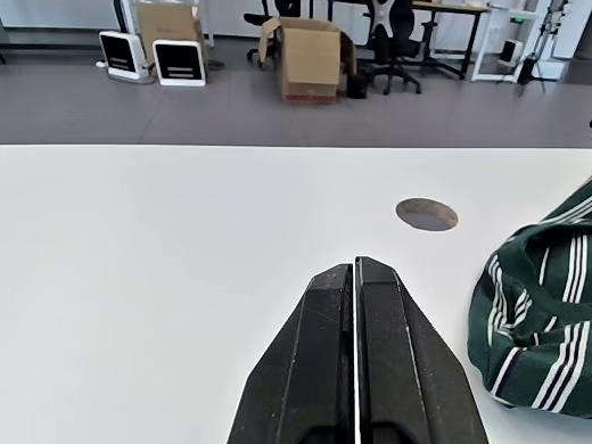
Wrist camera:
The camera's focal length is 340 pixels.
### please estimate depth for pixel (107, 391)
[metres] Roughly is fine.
0.19

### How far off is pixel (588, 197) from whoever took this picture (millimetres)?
266

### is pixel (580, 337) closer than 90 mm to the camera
no

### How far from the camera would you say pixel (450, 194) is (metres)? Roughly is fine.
0.37

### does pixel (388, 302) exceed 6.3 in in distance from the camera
no

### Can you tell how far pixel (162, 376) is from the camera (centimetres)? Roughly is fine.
19

